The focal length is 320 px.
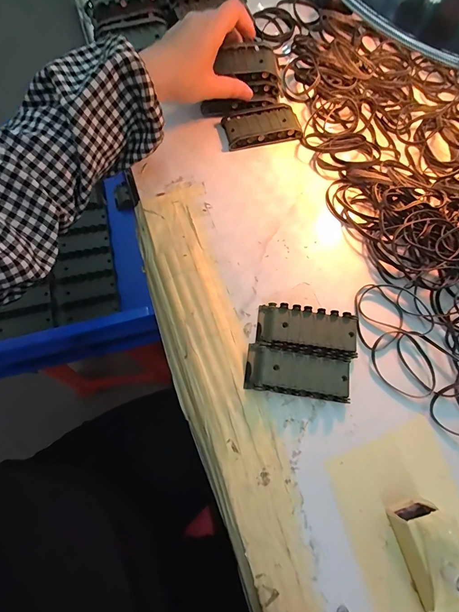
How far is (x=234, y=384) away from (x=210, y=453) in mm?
65

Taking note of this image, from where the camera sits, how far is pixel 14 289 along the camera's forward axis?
283mm

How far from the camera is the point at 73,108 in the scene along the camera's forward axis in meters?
0.271

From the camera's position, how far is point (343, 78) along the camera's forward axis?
41.1cm

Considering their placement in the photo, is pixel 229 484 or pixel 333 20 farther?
pixel 333 20

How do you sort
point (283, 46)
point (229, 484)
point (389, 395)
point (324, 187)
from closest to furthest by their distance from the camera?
point (229, 484) < point (389, 395) < point (324, 187) < point (283, 46)

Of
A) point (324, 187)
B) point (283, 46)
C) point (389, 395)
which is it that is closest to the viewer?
point (389, 395)

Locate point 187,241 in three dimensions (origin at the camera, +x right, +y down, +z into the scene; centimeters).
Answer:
(-4.6, -6.9, 34.5)

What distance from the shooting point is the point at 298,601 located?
9.70 inches

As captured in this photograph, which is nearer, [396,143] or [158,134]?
[158,134]

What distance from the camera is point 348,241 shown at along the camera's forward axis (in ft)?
1.175

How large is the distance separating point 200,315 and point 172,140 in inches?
9.07

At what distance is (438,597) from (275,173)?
16.31 inches

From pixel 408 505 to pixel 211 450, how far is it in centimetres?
17.6

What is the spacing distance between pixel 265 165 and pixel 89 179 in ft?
0.670

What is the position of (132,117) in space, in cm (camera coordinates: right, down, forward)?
(-9.5, -18.4, 31.3)

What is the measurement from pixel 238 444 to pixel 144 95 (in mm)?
327

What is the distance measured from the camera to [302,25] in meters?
0.464

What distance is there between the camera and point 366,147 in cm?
39.3

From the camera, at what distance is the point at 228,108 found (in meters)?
0.398

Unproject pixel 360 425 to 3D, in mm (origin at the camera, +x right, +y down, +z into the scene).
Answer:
(122, 111, 293)

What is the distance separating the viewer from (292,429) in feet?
0.949
